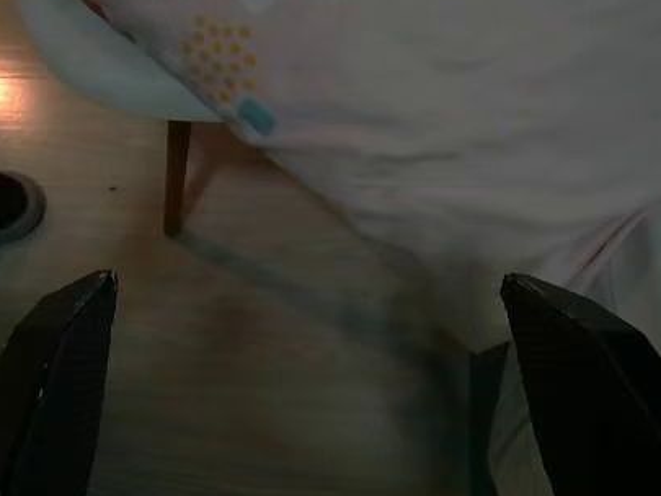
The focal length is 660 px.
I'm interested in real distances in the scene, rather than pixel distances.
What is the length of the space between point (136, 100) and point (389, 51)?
22.9cm

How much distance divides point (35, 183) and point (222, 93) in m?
0.597

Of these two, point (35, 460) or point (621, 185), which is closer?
point (35, 460)

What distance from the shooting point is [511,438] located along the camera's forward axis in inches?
20.20

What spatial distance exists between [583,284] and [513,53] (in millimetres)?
141

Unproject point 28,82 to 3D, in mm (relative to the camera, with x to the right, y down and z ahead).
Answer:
(-469, -257, 968)

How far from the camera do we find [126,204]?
883 mm

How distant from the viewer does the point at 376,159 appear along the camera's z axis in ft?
1.226

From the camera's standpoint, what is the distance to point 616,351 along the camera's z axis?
87mm

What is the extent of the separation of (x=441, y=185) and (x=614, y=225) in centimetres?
9.5

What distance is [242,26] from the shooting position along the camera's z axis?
37.9cm

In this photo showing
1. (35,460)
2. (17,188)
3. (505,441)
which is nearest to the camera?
(35,460)

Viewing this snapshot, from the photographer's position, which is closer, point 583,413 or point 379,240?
point 583,413

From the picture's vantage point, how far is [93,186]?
89.4cm

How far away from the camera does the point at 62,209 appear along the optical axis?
87.9cm

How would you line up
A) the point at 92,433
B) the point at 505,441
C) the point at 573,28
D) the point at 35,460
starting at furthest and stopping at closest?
1. the point at 505,441
2. the point at 573,28
3. the point at 92,433
4. the point at 35,460

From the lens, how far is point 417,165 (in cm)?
36.7

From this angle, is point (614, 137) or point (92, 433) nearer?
point (92, 433)

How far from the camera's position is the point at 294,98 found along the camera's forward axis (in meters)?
0.379

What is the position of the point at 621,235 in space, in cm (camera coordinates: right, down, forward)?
(15.8, -0.7, 38.1)

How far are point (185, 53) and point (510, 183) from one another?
211 mm

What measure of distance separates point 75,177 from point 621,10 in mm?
754

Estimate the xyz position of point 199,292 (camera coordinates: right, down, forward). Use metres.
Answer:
(-0.168, 0.057, 0.837)
